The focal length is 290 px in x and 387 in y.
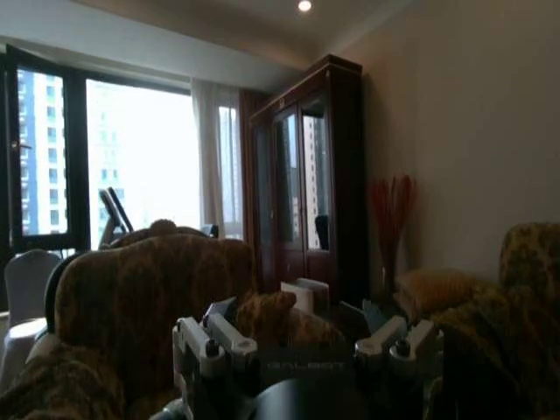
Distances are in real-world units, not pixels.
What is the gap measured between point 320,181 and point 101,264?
1.873 meters

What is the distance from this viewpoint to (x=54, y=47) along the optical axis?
296.4 cm

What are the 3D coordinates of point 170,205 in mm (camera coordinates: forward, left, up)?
(3482, 1387, 72)

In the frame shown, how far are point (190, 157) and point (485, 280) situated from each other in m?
3.212

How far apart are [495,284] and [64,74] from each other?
4.260 meters

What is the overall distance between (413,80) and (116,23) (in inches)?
99.11

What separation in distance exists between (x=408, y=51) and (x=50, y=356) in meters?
2.730

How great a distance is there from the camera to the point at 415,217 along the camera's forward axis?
235.8cm

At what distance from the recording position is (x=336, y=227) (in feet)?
8.315

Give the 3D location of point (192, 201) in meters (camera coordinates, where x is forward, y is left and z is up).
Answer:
(3.607, 1.157, 0.108)

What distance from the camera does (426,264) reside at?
226.0 cm

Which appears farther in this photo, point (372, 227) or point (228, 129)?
point (228, 129)

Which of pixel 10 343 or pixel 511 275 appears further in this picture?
pixel 10 343

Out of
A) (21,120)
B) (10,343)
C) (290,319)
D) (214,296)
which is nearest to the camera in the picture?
(290,319)

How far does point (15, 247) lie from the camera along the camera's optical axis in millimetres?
2846

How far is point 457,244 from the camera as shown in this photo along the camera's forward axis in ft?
6.821

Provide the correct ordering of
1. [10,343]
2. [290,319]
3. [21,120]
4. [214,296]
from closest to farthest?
[290,319]
[214,296]
[10,343]
[21,120]

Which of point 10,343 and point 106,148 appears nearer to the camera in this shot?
point 10,343

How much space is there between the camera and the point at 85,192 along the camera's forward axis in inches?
125.15

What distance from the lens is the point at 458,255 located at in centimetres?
207.3

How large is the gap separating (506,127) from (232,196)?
2.876 metres

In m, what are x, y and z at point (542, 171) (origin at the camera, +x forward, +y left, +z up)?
(1.687, -1.551, 0.182)

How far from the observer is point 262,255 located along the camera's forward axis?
3.675m
